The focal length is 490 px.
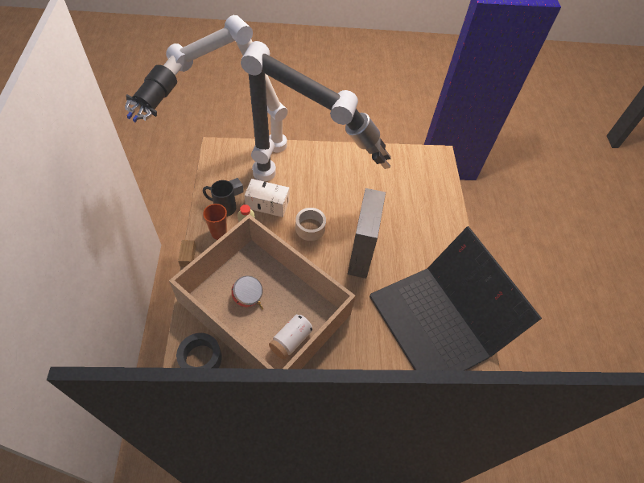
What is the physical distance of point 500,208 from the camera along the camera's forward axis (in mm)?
2628

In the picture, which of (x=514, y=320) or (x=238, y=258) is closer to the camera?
(x=514, y=320)

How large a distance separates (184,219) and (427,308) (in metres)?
1.477

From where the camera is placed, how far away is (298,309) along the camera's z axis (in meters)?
1.408

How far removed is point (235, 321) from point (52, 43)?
34.80 inches

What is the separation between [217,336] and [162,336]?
89.7 cm

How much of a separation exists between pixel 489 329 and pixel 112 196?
1323mm

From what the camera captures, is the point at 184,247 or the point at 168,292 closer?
the point at 184,247

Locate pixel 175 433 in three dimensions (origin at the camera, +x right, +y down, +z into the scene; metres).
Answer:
(-0.298, 0.392, 1.000)

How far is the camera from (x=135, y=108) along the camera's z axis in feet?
4.213

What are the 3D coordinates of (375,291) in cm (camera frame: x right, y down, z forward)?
(15.8, 14.8, 144.4)

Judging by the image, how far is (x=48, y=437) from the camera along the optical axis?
4.317 feet

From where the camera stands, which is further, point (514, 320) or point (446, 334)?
point (446, 334)

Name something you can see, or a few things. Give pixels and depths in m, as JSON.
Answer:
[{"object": "cup", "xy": [216, 215], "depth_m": 1.502}, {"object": "block", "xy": [187, 252], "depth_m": 1.455}, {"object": "jar", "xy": [291, 336], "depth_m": 1.294}, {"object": "box", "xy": [267, 197], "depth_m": 1.541}]

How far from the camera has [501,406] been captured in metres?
0.847

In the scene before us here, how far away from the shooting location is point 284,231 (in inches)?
61.34

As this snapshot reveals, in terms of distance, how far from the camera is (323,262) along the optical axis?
1502 mm

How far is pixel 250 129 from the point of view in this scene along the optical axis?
2.843 metres
